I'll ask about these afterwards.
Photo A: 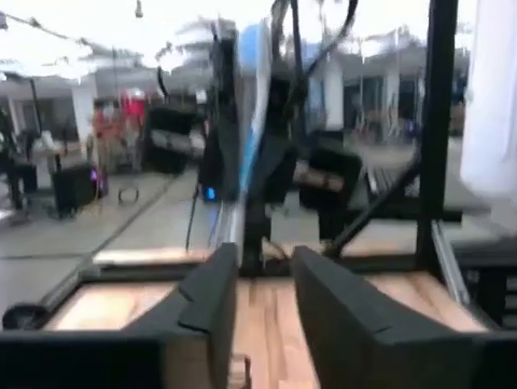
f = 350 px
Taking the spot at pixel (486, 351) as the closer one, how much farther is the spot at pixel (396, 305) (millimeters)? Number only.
31
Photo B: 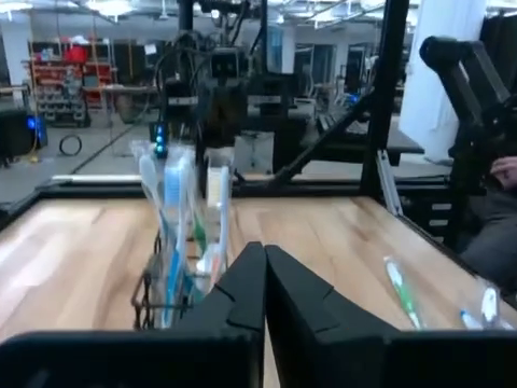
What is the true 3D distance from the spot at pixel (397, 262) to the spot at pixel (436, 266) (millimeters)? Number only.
57
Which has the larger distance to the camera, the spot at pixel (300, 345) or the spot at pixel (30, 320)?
spot at pixel (30, 320)
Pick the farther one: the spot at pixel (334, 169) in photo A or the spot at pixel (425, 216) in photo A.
spot at pixel (425, 216) in photo A
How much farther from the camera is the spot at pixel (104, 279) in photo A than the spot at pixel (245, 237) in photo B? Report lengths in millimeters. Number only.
106
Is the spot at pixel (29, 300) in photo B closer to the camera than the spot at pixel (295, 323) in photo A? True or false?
true
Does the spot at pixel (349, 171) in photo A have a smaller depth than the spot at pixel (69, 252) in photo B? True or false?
true
